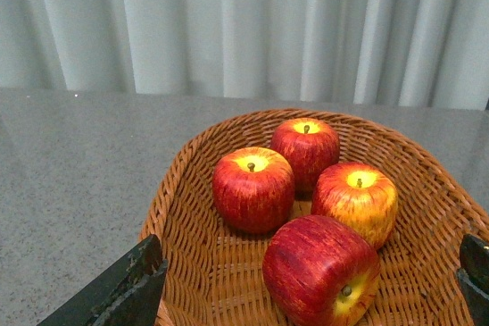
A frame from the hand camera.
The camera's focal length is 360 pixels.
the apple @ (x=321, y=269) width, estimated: 7.6 centimeters.
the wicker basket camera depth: 23.3 centimeters.
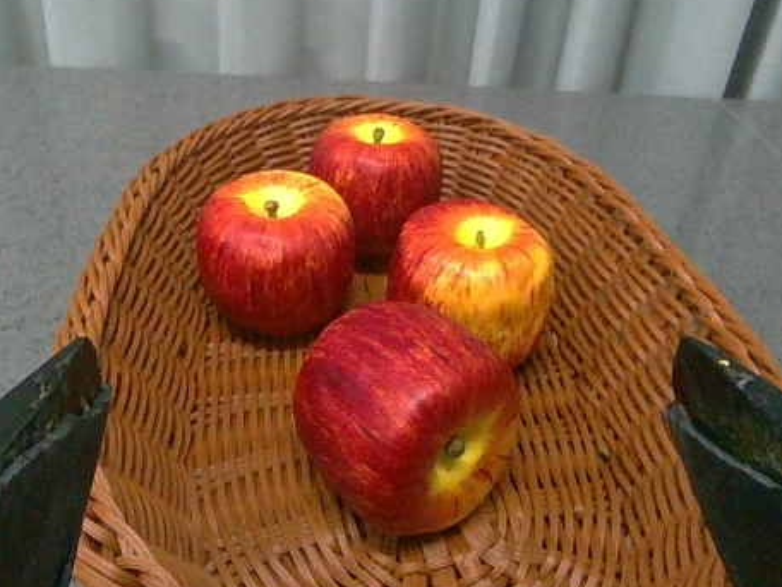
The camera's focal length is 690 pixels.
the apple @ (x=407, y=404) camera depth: 19.6 centimeters.
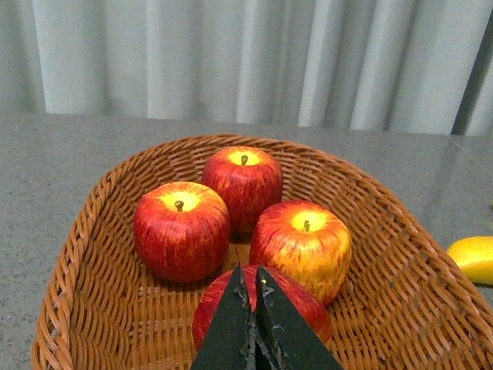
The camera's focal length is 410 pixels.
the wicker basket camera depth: 24.0 centimeters.
